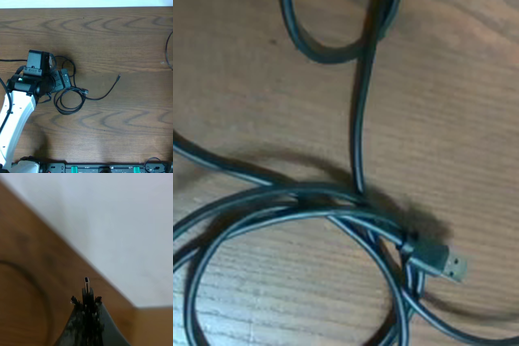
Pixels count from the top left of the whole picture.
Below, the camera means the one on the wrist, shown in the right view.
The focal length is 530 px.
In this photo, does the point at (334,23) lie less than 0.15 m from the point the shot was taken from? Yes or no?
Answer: no
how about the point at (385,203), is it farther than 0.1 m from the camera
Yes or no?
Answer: yes
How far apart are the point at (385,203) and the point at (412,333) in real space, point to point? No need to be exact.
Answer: Roughly 0.07 m.
